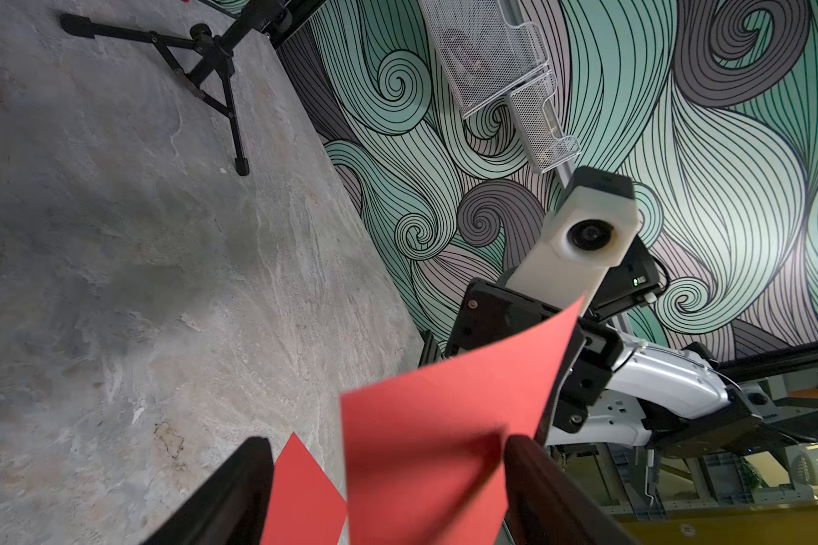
the red paper at pixel (306, 515) offset from gripper (L/R) - 83 mm to the left
the red paper at pixel (306, 515) observed depth - 315 mm
